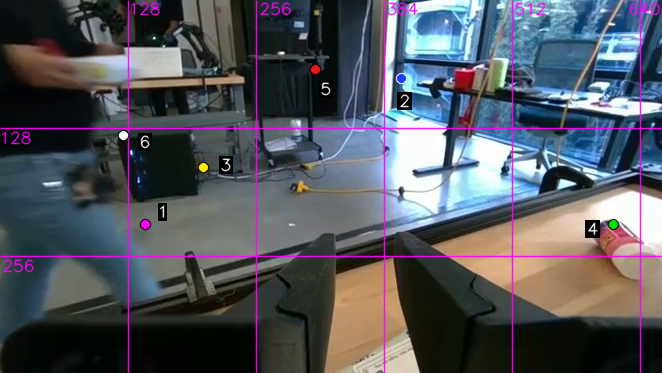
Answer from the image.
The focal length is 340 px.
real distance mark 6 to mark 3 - 0.72 meters
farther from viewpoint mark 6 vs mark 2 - Mark 2
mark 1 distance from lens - 2.24 meters
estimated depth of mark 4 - 0.44 meters
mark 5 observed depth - 3.35 meters
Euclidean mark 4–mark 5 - 3.21 meters
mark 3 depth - 3.02 meters
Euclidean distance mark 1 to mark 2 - 4.15 meters
